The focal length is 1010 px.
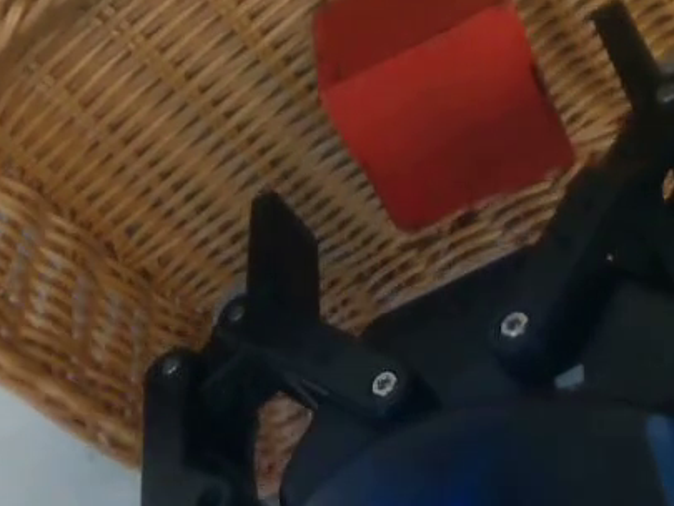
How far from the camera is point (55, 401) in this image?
12.06 inches

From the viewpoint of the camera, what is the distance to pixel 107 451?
32.1 centimetres

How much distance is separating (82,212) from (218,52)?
0.07 meters

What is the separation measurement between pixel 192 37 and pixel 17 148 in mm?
66

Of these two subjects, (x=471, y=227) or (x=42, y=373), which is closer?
(x=42, y=373)

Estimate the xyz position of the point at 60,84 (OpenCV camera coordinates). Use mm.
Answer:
(-80, -49, 293)

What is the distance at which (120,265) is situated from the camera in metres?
0.33

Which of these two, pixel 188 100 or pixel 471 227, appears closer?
pixel 188 100

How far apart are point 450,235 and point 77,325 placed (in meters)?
0.12

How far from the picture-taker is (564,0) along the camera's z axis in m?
0.29

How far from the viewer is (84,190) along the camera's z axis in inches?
12.42

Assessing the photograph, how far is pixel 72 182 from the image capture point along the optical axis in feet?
1.03

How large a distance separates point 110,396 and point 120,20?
116 mm

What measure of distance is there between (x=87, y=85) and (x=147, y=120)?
0.065 feet

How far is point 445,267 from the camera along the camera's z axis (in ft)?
1.12

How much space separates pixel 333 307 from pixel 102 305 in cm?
7.9

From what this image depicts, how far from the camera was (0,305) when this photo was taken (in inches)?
11.65

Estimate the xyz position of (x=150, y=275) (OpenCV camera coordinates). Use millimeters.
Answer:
(-63, 8, 338)

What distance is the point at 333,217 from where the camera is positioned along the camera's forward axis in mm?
327

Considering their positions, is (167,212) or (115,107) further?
(167,212)

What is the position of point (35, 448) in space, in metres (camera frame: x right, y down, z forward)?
(-0.124, 0.080, 0.415)
